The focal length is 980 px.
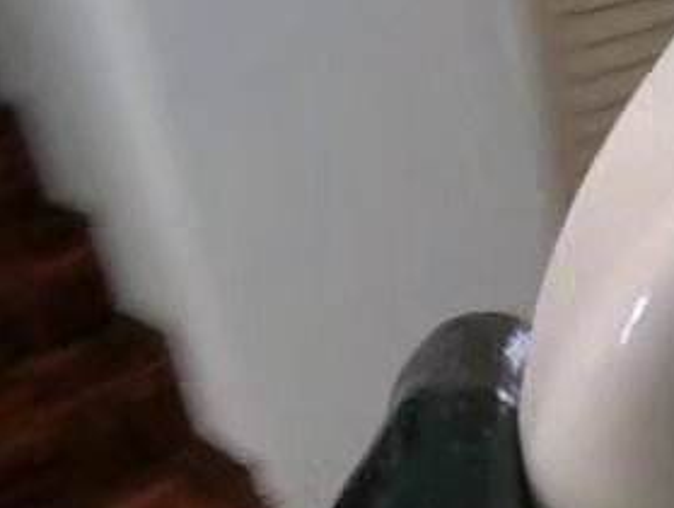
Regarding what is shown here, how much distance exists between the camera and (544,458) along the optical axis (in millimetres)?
60

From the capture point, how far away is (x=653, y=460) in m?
0.058

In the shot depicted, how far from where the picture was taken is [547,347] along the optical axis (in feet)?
0.202

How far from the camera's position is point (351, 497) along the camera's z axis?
0.219ft

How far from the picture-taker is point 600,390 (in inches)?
2.25
